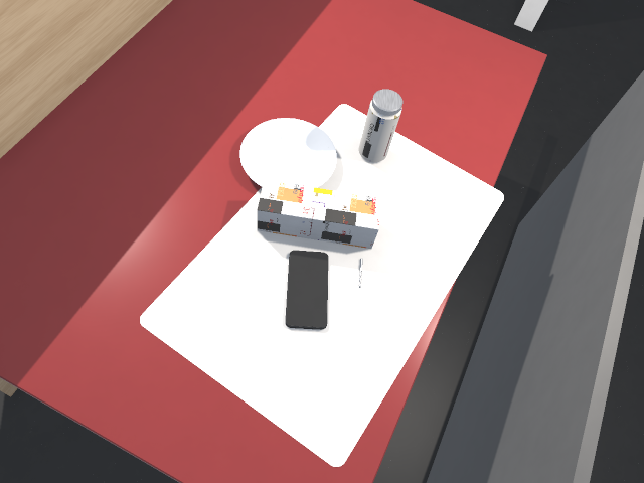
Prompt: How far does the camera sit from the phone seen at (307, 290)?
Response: Measured from the camera, the phone seen at (307, 290) is 36.5 inches away.

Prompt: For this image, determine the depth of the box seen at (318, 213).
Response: The box seen at (318, 213) is at a depth of 36.8 inches.

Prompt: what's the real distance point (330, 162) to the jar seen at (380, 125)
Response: distance from point (330, 162) to the jar seen at (380, 125) is roughly 5.1 inches

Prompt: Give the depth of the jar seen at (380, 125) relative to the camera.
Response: In camera coordinates, the jar seen at (380, 125) has a depth of 39.1 inches.

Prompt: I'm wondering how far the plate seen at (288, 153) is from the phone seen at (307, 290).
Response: The distance from the phone seen at (307, 290) to the plate seen at (288, 153) is 12.0 inches.

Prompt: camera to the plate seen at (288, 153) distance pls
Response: The plate seen at (288, 153) is at a depth of 42.4 inches.

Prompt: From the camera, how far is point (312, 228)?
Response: The camera sees point (312, 228) at a depth of 37.6 inches.

